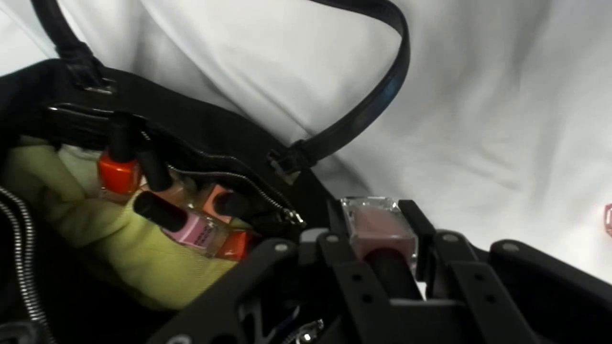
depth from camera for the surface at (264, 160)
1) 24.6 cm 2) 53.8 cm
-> 1) 24.6 cm
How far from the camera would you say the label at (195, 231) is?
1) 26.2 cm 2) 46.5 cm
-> 1) 26.2 cm
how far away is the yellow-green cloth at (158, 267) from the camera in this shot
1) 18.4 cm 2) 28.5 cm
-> 2) 28.5 cm
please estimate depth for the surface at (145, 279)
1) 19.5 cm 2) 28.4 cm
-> 2) 28.4 cm
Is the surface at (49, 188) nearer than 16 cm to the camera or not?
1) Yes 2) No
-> 2) No
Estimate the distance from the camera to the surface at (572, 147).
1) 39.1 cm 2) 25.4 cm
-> 2) 25.4 cm
